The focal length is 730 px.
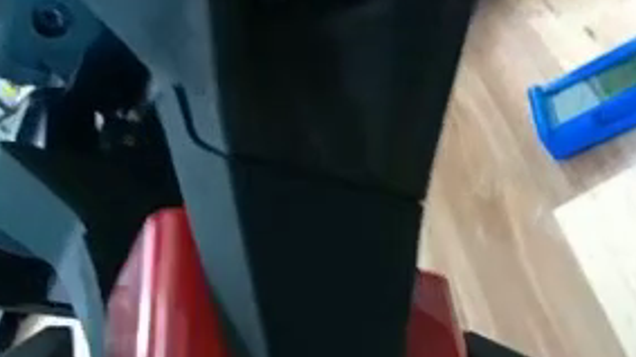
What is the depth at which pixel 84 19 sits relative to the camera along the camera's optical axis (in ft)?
0.445

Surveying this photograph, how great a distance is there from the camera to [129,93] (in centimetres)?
14.3

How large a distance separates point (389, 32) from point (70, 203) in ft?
0.199

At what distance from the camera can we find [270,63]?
3.45 inches

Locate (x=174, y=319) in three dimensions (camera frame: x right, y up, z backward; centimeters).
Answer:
(-1.6, -1.5, -7.7)

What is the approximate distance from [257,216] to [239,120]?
1.1cm

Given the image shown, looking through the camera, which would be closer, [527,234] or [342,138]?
[342,138]

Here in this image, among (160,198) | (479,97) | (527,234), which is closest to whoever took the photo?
(160,198)

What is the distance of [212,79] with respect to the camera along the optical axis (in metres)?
0.081

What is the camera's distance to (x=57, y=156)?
131mm

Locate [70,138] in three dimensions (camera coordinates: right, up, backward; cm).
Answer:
(-4.9, 0.8, -14.1)

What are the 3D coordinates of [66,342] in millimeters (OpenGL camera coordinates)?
(-34, -22, -94)

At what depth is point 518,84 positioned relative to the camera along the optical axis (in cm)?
37.3

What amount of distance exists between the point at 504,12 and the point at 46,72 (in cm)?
33.3

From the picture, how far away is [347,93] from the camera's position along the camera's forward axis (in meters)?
0.093

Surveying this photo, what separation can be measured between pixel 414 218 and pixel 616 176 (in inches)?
8.77

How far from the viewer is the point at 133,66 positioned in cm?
14.0

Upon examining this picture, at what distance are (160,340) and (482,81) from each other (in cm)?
34.1

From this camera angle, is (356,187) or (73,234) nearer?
(356,187)

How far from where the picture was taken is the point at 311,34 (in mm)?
94

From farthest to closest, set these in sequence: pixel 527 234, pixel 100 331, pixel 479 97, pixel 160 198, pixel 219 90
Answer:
pixel 479 97 > pixel 527 234 > pixel 160 198 > pixel 100 331 > pixel 219 90

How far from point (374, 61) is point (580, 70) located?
0.822ft
